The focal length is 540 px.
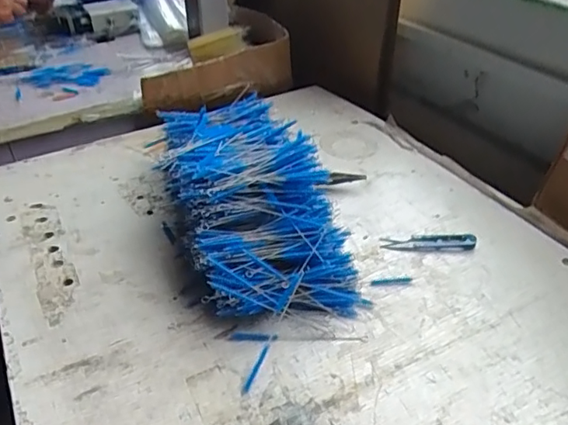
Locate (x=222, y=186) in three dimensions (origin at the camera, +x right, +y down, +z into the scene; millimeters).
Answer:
(-64, -27, 564)

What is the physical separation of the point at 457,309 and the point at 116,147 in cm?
57.5

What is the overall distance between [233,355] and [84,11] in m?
1.035

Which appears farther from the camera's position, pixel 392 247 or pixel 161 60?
pixel 161 60

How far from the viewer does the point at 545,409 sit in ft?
1.491

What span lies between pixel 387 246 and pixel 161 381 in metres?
0.295

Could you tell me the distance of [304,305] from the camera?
1.737 ft

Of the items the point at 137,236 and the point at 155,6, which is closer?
the point at 137,236

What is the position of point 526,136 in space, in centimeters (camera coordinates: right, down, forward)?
(35.2, -11.0, 80.1)

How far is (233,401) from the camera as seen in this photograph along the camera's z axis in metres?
0.458

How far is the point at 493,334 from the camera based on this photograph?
1.707 ft

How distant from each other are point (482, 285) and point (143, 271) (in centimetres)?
36.5

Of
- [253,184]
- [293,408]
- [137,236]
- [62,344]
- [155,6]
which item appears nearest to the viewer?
[293,408]

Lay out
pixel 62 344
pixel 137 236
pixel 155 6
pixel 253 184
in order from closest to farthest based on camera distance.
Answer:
pixel 62 344, pixel 253 184, pixel 137 236, pixel 155 6

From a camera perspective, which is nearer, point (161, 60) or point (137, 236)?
point (137, 236)

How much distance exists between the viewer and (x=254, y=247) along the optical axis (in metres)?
0.540

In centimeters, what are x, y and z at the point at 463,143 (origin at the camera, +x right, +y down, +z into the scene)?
(29.9, -11.6, 91.6)

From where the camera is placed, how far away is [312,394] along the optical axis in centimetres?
46.5

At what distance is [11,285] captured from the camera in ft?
1.922

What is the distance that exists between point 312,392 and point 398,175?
0.380 m

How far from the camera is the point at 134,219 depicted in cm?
68.9

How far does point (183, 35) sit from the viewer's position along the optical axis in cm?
115.8

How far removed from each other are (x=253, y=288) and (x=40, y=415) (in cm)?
21.5
